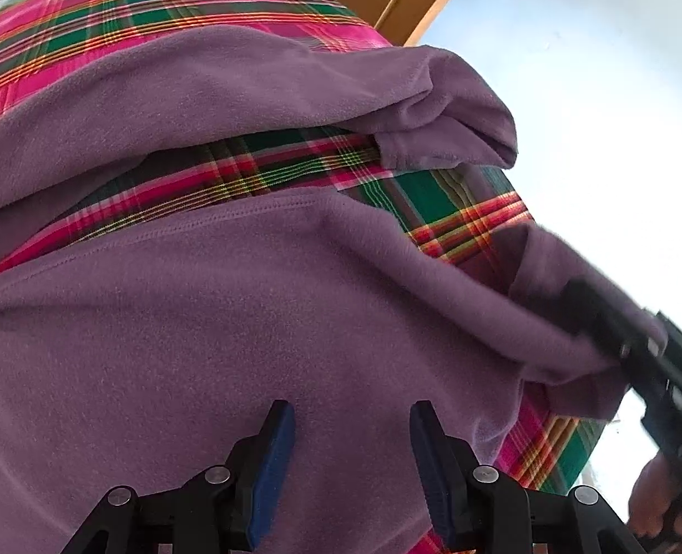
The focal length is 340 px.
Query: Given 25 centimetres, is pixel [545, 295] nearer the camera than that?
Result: yep
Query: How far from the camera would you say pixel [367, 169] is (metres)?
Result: 0.209 metres
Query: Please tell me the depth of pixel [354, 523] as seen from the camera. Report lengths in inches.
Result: 3.9 inches
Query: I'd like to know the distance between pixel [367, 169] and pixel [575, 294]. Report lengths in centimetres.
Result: 14.5 centimetres
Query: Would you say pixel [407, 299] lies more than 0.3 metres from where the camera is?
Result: nope
